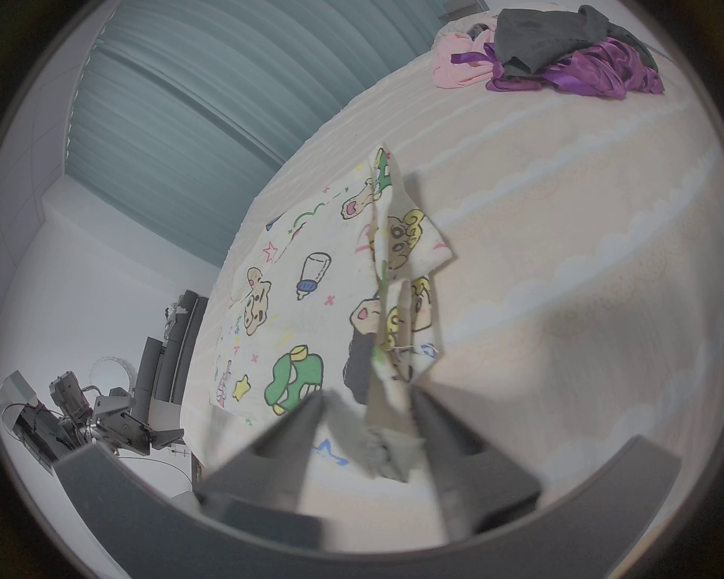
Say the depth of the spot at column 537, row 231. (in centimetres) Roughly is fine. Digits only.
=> 8
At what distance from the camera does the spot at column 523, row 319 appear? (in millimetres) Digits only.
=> 76
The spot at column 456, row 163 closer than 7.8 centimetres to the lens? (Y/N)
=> N
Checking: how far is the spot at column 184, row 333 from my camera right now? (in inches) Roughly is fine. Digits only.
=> 60
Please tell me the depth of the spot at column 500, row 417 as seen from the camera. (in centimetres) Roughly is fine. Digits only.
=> 6
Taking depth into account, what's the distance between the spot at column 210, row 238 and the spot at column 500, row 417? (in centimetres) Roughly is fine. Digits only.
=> 241
